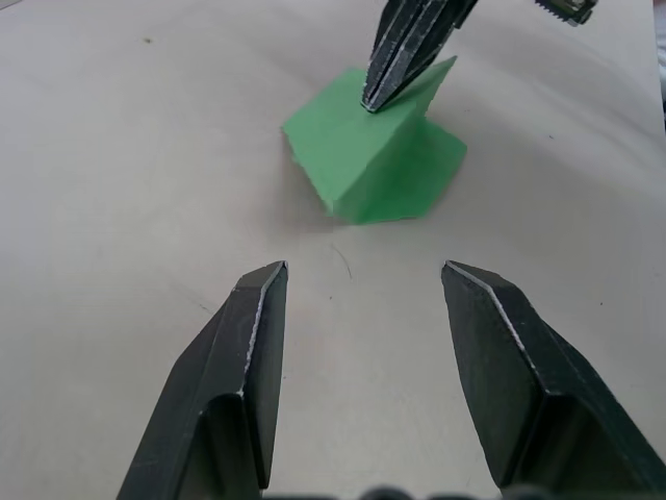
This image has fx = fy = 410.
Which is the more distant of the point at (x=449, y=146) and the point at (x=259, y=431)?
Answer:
the point at (x=449, y=146)
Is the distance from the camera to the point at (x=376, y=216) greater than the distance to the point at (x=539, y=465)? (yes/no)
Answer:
yes
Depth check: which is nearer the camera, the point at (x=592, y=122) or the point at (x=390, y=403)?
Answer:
the point at (x=390, y=403)
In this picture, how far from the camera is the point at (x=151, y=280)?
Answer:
16.6 cm
